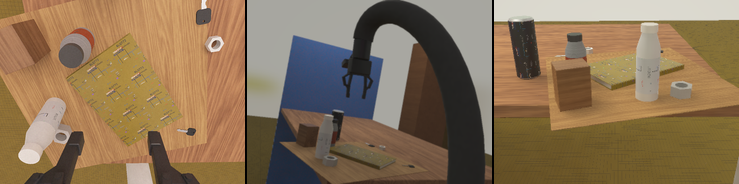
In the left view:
Input: Which direction along each gripper axis, and how far, to get the fingertips on the bottle near 76,47?
Output: 2.0 inches to the left / 2.2 inches up / 3.8 inches forward
Input: What lateral and vertical jog brings the TCP onto the line toward the block?
Output: 5.3 inches to the left / 2.0 inches up
Input: What is the depth gap between the gripper fingertips and the block, along the approach direction only?
Output: 4.8 inches
